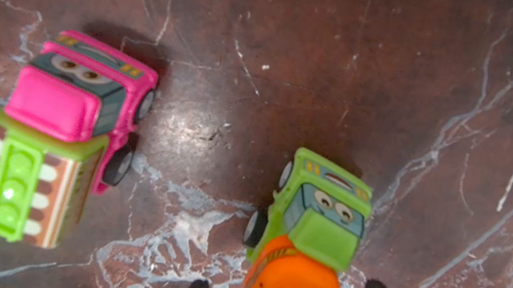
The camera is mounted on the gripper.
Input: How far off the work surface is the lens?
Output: The camera is at 10.5cm.
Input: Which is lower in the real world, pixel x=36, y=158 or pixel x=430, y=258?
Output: Pixel x=430, y=258 is lower.
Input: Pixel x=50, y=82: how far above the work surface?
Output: It's 2.8cm up.
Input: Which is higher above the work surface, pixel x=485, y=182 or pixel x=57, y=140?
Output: It's pixel x=57, y=140.
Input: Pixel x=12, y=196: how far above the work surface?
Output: Its height is 3.3cm.
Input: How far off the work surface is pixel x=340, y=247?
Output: Its height is 3.0cm.
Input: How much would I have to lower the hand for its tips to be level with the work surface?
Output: The drop is 2.8cm.
